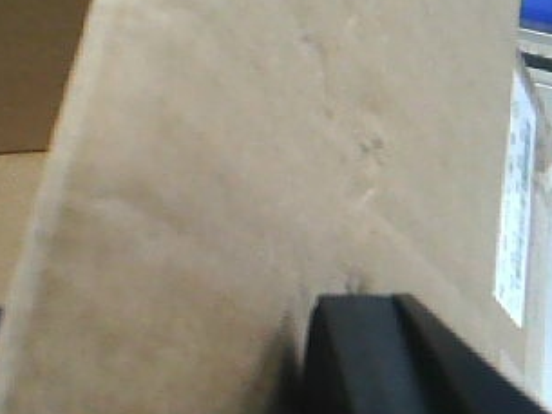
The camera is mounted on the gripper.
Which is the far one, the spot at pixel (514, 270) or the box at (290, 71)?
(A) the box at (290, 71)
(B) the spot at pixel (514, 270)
B
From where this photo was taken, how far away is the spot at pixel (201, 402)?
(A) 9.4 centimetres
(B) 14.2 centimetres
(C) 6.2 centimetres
A
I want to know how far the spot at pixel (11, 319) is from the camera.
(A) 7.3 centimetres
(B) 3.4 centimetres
A
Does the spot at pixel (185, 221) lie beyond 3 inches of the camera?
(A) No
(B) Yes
B
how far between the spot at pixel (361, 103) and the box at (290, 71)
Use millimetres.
24 millimetres
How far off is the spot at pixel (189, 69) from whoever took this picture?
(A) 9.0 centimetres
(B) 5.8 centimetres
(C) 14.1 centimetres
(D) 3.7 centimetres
A
